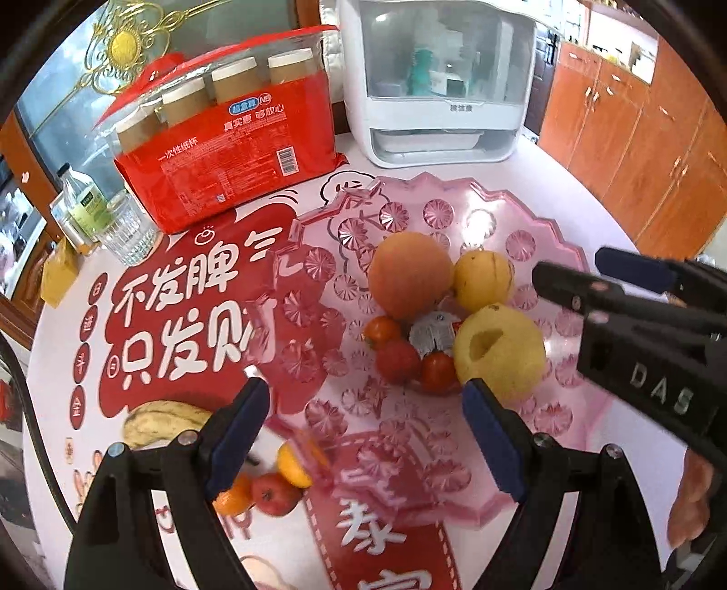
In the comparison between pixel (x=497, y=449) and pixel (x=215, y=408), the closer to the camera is pixel (x=497, y=449).
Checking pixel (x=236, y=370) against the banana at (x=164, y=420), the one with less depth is the banana at (x=164, y=420).
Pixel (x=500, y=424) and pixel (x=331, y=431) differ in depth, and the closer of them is pixel (x=500, y=424).
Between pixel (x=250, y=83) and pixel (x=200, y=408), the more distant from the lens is pixel (x=250, y=83).
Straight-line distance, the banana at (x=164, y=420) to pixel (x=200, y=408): 1.4 in.
